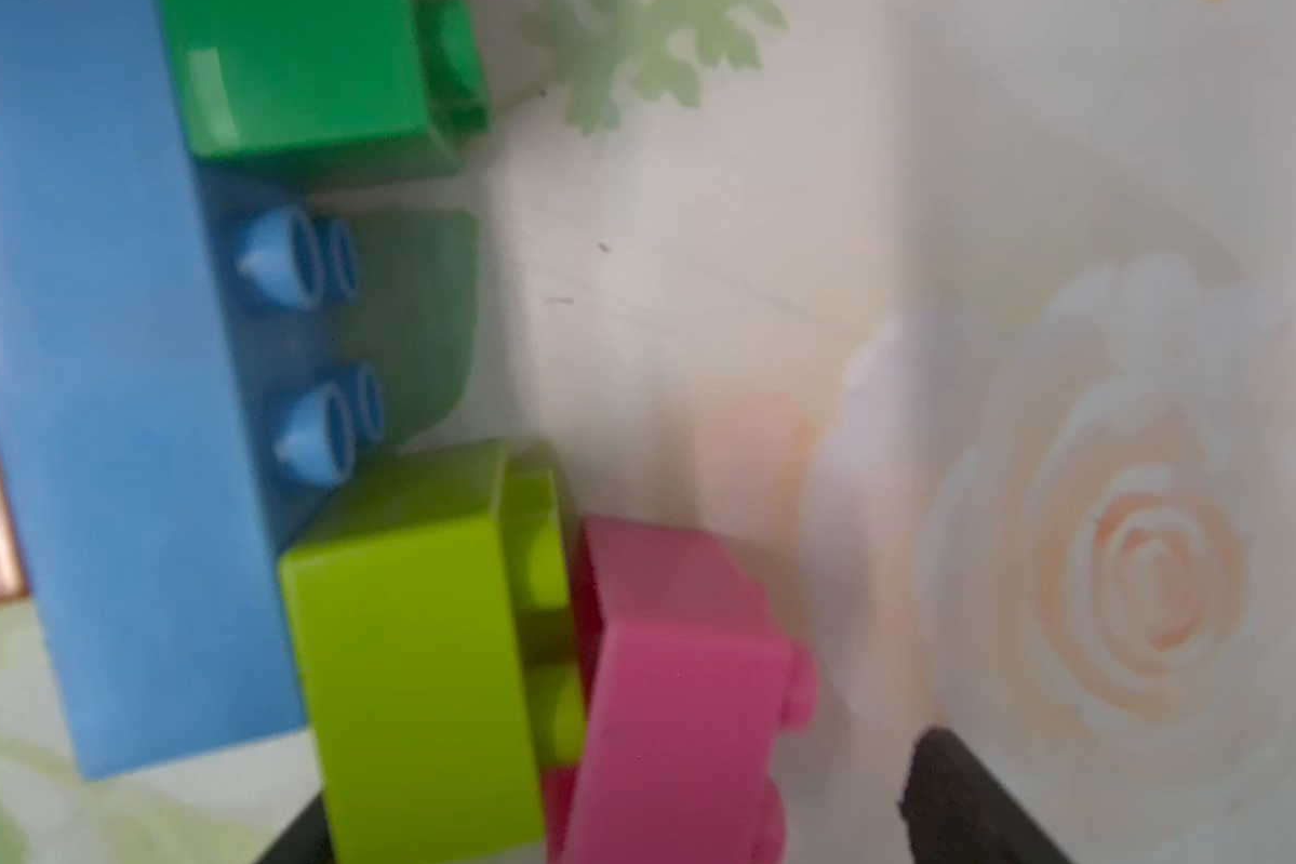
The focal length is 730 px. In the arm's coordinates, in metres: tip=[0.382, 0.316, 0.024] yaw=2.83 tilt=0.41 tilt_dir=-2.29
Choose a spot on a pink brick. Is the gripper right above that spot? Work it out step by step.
Pink brick: pixel (667, 816)
Where the gripper would land: (663, 758)
Offset right in the picture ≈ -0.002 m
Offset up in the picture ≈ 0.004 m
Picture right, in the arm's axes = (cos(yaw), sin(yaw)) = (cos(2.83), sin(2.83)) = (-0.952, 0.307)
Picture up, in the arm's axes = (-sin(yaw), cos(yaw)) = (-0.307, -0.952)
Move = offset right × picture right + offset up × picture up = -0.002 × (-0.952, 0.307) + 0.004 × (-0.307, -0.952) = (0.001, -0.004) m
Target = tip + move = (0.382, 0.316) + (0.001, -0.004) = (0.383, 0.312) m
Distance to move = √(0.001² + (-0.004)²) = 0.004 m
Lined up (within 0.02 m)? 0.004 < 0.02, so yes
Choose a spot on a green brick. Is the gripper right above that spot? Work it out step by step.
Green brick: pixel (328, 68)
Where the gripper would land: (663, 758)
Offset right in the picture ≈ -0.034 m
Offset up in the picture ≈ 0.075 m
Picture right, in the arm's axes = (cos(yaw), sin(yaw)) = (cos(2.83), sin(2.83)) = (-0.952, 0.307)
Picture up, in the arm's axes = (-sin(yaw), cos(yaw)) = (-0.307, -0.952)
Move = offset right × picture right + offset up × picture up = -0.034 × (-0.952, 0.307) + 0.075 × (-0.307, -0.952) = (0.009, -0.082) m
Target = tip + move = (0.382, 0.316) + (0.009, -0.082) = (0.391, 0.234) m
Distance to move = √(0.009² + (-0.082)²) = 0.082 m
Lined up (within 0.02 m)? 0.082 ≥ 0.02, so no
